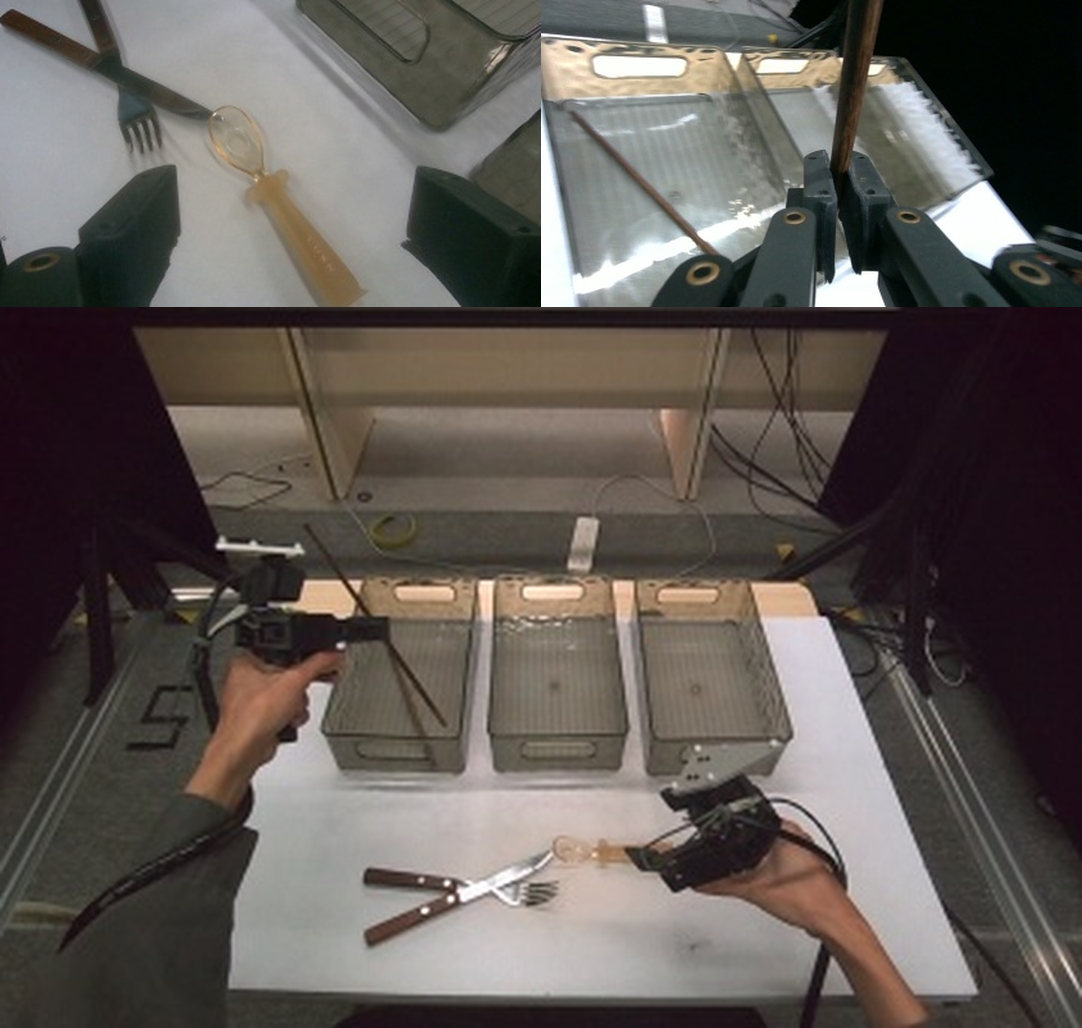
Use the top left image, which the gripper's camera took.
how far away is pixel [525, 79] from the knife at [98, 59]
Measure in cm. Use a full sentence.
The Euclidean distance from the knife at [98, 59] to pixel [525, 79] measures 29.4 centimeters.

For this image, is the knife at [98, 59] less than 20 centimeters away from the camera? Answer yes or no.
No.

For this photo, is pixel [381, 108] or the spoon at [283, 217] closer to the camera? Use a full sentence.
Comparing how far pixel [381, 108] and the spoon at [283, 217] are from the camera, the nearer is the spoon at [283, 217].

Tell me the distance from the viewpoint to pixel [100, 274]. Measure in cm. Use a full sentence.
Pixel [100, 274] appears at a camera distance of 6.4 centimeters.

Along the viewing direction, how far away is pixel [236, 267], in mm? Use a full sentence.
From the lens, pixel [236, 267] is about 175 millimeters away.

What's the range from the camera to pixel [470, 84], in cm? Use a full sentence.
Pixel [470, 84] sits 17.0 centimeters from the camera.

